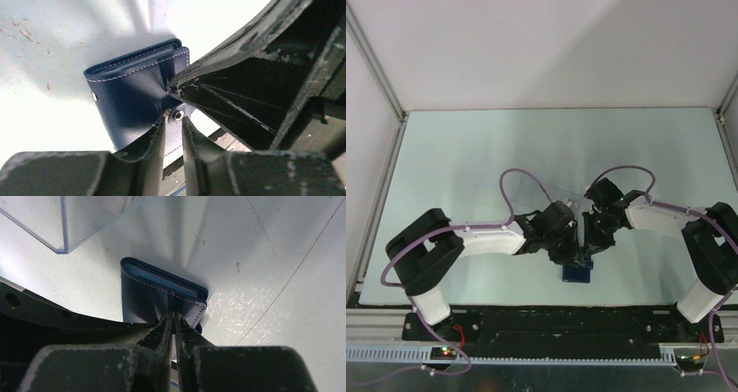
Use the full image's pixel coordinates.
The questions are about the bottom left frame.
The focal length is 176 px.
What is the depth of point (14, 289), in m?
0.092
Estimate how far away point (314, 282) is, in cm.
9.7
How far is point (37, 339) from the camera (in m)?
0.096
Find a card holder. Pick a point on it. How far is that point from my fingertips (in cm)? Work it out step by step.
Where the fingertips would meet: at (173, 315), depth ≈ 14.9 cm
Card holder: at (151, 294), depth ≈ 14.3 cm
Ahead = object depth − fingertip depth = 14.3 − 14.9 = -0.6 cm
Right of the fingertips ≈ -1.8 cm
Down from the fingertips ≈ -1.8 cm
Total distance = √(ahead² + right² + down²) = √((-0.6)² + (-1.8)² + (-1.8)²) = 2.6 cm
